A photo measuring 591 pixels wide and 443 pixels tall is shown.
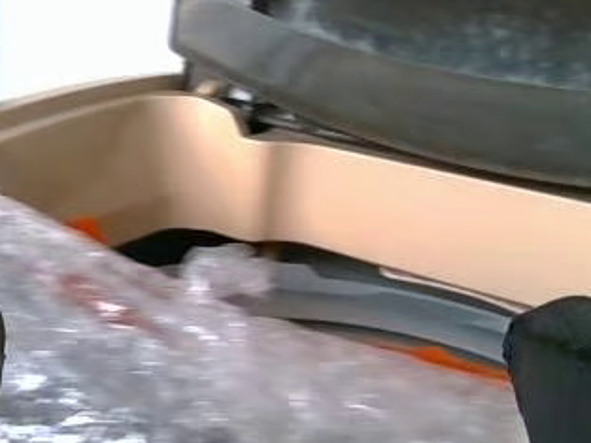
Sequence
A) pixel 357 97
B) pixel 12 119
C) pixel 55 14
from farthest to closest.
1. pixel 55 14
2. pixel 357 97
3. pixel 12 119

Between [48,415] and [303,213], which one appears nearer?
[48,415]

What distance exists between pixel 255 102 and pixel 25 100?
16.7 cm

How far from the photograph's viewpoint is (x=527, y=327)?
103 millimetres

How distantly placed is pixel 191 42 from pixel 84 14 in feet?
0.94

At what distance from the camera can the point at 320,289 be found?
531 mm

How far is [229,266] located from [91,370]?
13.33 inches

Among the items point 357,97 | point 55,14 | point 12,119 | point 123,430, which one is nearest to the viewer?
point 123,430

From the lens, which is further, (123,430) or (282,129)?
(282,129)

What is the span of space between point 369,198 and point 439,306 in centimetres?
8.3

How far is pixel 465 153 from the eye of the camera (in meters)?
0.47

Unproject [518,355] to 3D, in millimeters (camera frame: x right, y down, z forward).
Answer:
(29, 18, 106)

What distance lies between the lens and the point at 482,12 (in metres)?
0.47

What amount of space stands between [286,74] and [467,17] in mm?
114

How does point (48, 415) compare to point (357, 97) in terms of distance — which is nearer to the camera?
point (48, 415)

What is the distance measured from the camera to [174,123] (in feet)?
1.70

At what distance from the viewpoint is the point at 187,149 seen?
525mm

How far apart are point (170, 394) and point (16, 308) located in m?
0.05

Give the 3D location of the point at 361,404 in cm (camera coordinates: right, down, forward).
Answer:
(1.5, 4.2, 17.5)

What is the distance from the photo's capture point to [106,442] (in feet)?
0.55

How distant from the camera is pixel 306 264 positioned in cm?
54.1

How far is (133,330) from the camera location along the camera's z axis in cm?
19.0

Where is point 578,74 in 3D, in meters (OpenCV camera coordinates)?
(0.157, -0.082, 0.461)
